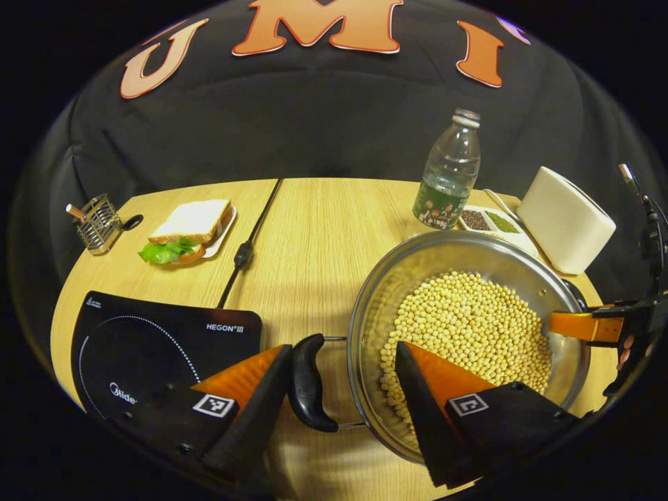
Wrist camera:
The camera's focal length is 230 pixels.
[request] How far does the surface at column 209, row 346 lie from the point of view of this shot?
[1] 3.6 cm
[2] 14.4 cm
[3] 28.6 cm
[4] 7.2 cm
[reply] 2
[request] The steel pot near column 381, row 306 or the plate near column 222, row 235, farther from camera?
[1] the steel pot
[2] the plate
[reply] 2
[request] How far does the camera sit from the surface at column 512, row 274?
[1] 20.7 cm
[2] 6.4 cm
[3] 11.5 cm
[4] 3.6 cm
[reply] 1
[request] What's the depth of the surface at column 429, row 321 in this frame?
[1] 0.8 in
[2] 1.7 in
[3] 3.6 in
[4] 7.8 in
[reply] 4
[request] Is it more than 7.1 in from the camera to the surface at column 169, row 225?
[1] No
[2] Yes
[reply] 2
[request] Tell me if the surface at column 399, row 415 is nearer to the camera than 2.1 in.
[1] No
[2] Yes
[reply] 1
